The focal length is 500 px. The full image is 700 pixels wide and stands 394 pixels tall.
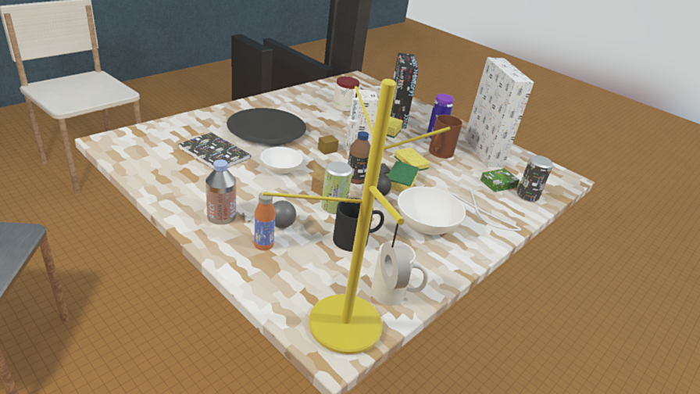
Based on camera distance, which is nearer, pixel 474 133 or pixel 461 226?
pixel 461 226

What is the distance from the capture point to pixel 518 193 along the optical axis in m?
1.443

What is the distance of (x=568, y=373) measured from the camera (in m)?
2.039

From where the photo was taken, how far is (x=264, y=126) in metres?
1.599

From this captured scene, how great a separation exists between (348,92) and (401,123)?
221mm

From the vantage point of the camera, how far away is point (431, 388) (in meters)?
1.894

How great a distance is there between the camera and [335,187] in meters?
1.210

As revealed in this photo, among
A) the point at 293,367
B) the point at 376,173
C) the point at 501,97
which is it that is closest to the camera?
the point at 376,173

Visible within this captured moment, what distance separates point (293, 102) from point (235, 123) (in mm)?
285

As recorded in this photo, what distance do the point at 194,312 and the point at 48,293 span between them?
0.600 m

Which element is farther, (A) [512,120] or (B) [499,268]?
(B) [499,268]

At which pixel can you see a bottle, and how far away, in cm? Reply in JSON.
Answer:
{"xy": [220, 195], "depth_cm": 112.1}

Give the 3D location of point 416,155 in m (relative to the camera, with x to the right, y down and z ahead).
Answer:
(0.205, -0.126, 1.523)

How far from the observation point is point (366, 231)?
0.826 metres

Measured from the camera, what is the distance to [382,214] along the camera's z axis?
45.72 inches

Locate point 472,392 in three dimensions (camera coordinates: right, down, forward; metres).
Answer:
(0.469, 0.751, 1.903)

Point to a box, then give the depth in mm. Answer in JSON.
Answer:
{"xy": [404, 87], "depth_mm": 1639}

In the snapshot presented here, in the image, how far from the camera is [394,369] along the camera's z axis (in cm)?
194.6

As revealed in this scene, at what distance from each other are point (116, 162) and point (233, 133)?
0.342 metres
